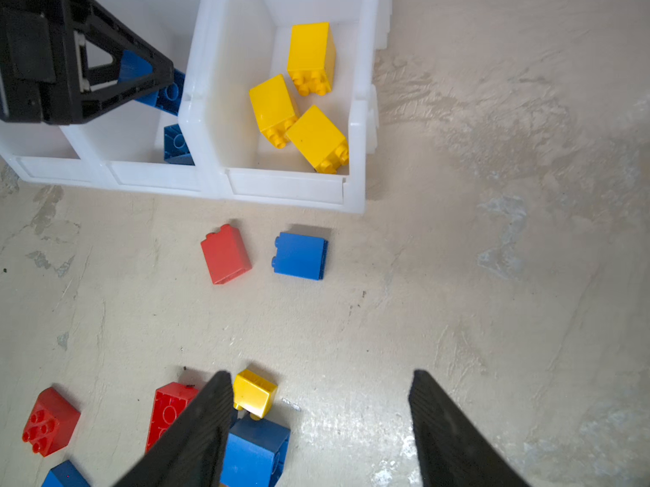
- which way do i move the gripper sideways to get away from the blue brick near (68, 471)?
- right
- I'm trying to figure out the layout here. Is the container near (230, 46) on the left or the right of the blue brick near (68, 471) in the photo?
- right
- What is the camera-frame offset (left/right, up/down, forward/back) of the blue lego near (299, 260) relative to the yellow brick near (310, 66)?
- left: 9 mm, down: 145 mm, forward: 0 mm
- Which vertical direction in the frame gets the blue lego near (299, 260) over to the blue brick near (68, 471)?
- down
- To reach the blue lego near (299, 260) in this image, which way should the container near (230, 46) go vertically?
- down
